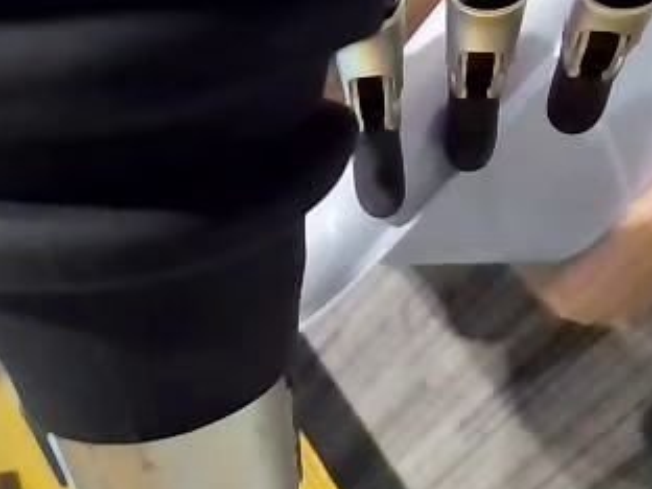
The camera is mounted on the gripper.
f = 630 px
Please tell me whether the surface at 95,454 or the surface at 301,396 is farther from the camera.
The surface at 301,396
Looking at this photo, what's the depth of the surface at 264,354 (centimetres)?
8.2 cm
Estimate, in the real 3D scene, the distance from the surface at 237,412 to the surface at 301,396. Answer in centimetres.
69.7 cm
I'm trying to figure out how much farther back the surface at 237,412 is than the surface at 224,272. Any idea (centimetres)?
2.2 cm
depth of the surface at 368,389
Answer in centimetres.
71.5 cm
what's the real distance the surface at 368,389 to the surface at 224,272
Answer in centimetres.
67.1 cm
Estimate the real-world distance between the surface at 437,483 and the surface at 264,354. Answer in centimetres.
62.8 cm
